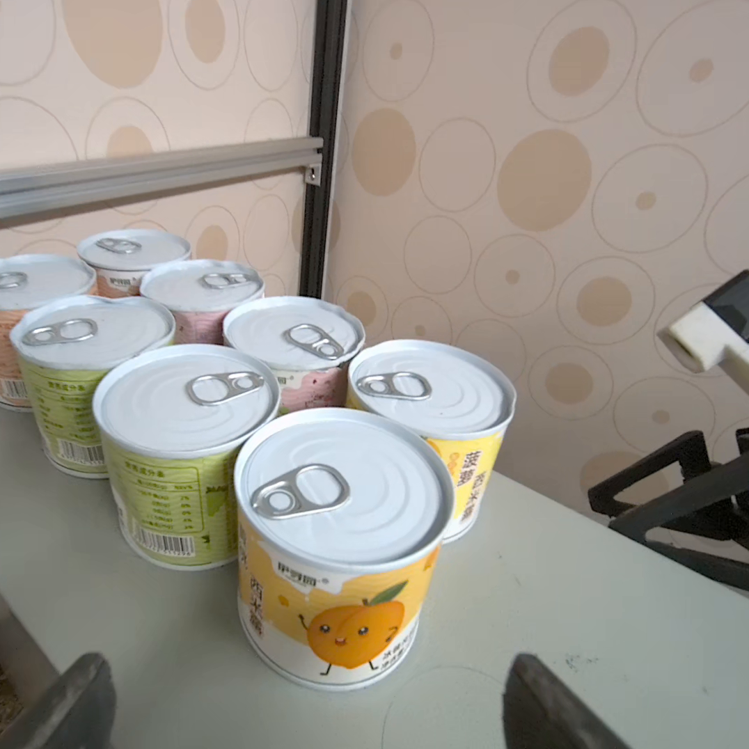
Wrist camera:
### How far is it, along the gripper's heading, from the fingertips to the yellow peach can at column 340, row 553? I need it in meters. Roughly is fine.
0.04m.

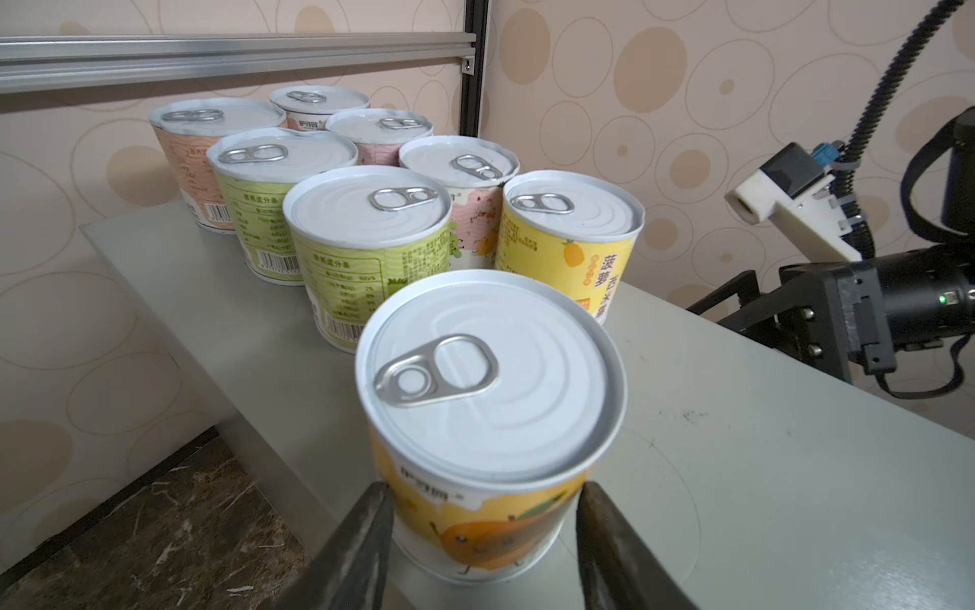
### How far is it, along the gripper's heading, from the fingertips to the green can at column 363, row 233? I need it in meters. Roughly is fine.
0.08m.

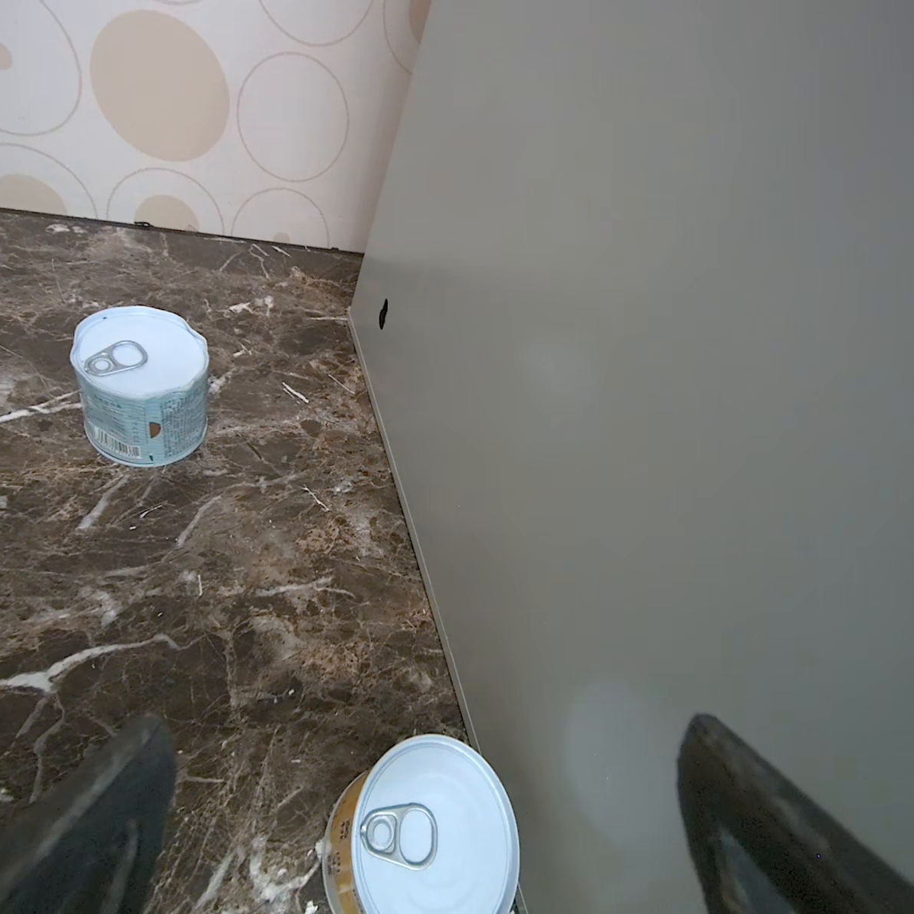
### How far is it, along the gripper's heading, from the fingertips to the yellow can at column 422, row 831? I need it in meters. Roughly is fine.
0.07m.

